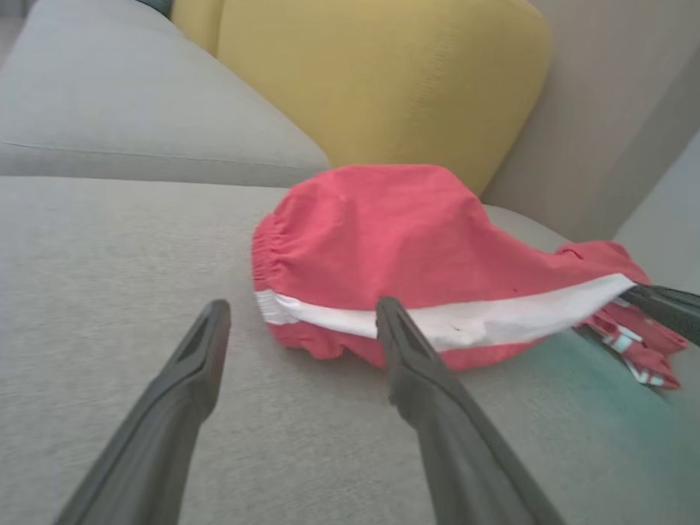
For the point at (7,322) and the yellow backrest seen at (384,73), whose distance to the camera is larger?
The yellow backrest seen at (384,73).

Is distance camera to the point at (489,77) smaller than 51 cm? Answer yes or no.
No.

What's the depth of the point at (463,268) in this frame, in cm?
25.4 cm.

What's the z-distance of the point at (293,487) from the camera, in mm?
157 mm.

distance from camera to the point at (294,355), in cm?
21.4 cm.

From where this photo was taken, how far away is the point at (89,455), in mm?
134 mm.

